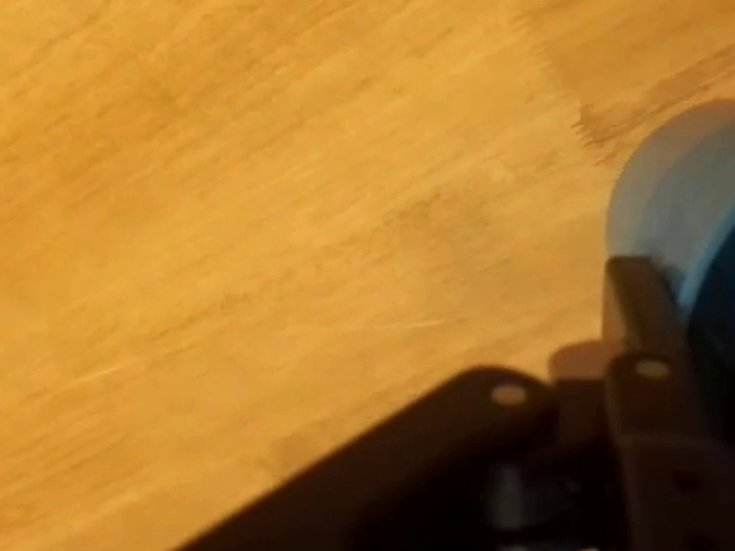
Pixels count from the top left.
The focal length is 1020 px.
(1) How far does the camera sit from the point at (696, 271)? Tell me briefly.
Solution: The camera is 14.9 centimeters from the point at (696, 271).
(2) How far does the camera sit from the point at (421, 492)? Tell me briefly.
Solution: The camera is 10.5 centimeters from the point at (421, 492).
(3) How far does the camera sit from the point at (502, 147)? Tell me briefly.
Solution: The camera is 39.9 centimeters from the point at (502, 147).
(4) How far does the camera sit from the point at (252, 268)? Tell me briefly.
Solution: The camera is 44.4 centimeters from the point at (252, 268).
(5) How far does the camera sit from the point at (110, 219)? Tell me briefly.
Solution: The camera is 44.0 centimeters from the point at (110, 219).
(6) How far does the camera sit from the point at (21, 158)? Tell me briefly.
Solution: The camera is 42.9 centimeters from the point at (21, 158).
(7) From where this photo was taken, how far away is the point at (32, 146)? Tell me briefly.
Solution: Somewhere near 42.5 centimeters.
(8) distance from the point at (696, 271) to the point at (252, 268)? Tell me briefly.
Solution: That's roughly 31.1 centimeters.
